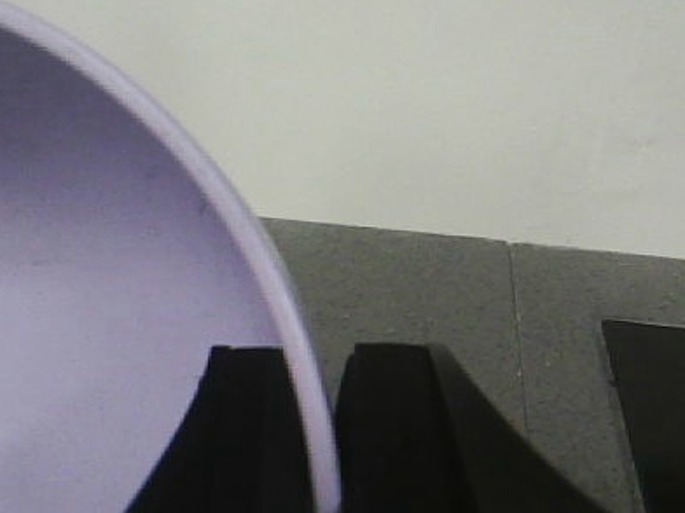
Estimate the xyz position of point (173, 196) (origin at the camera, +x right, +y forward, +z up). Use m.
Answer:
(-0.027, 0.141, 0.010)

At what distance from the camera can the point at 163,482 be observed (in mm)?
86

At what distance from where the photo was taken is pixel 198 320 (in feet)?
0.501

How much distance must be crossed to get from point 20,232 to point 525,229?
1.958 ft

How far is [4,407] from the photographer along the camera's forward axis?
0.176 m

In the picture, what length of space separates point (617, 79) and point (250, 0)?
0.284m

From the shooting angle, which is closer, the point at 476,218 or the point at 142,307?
the point at 142,307

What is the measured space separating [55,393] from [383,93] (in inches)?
21.09

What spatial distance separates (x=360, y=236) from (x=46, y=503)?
1.848ft

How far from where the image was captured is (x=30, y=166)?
0.508 feet

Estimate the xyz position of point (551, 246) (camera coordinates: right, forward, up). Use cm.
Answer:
(17.3, 72.5, 0.9)

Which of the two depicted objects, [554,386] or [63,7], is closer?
[554,386]

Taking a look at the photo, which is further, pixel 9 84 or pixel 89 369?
pixel 89 369

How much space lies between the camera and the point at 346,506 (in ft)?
0.275

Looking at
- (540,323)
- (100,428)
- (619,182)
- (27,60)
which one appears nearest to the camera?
(27,60)

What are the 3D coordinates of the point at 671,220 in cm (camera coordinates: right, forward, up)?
(26.4, 70.6, 3.0)

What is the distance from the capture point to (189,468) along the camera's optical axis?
8.9cm

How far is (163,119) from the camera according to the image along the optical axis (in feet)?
0.354

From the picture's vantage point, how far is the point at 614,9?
0.625 meters

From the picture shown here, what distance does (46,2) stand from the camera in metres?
0.671

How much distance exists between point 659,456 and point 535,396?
0.079 meters

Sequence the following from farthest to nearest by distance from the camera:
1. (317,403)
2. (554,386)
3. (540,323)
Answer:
(540,323) → (554,386) → (317,403)

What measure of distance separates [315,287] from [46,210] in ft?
1.645
